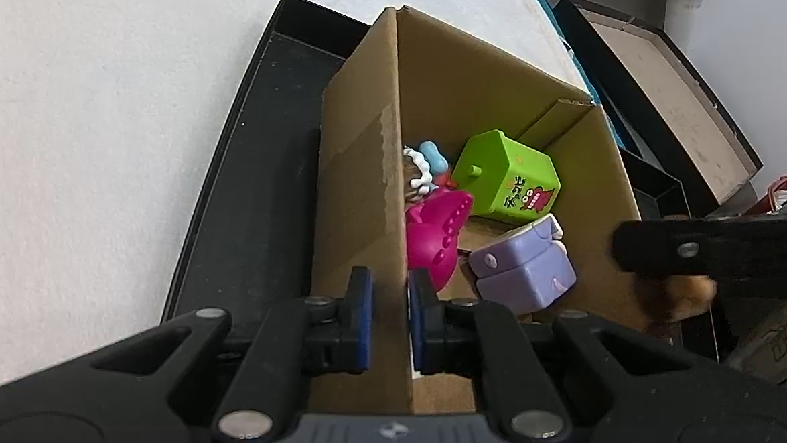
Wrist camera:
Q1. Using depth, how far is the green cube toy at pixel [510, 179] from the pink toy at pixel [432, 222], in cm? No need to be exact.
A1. Roughly 6 centimetres.

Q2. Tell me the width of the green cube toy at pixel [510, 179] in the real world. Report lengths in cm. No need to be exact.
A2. Roughly 7 centimetres.

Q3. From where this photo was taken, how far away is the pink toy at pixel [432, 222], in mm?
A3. It's about 260 millimetres away.

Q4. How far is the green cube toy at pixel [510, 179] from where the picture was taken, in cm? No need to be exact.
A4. The camera is 29 centimetres from the green cube toy at pixel [510, 179].

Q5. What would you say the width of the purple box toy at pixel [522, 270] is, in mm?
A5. I'd put it at 56 millimetres.

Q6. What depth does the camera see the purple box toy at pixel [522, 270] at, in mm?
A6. 262 millimetres, roughly.

